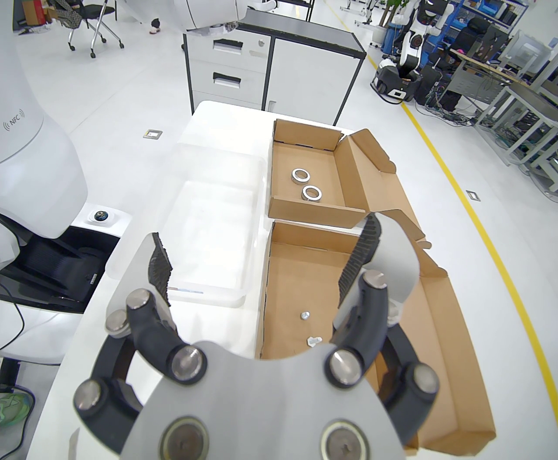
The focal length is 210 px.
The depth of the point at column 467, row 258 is 1453 mm.
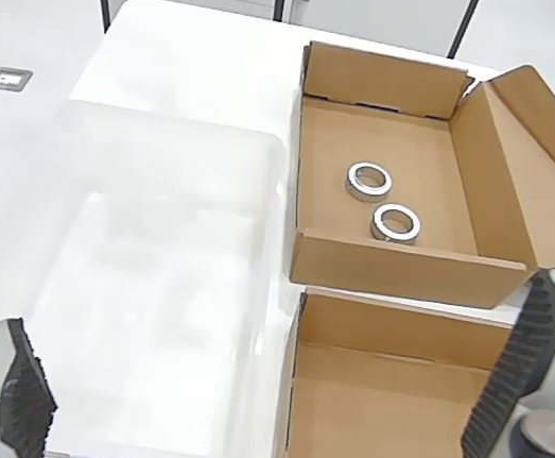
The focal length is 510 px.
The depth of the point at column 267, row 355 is 423 mm.
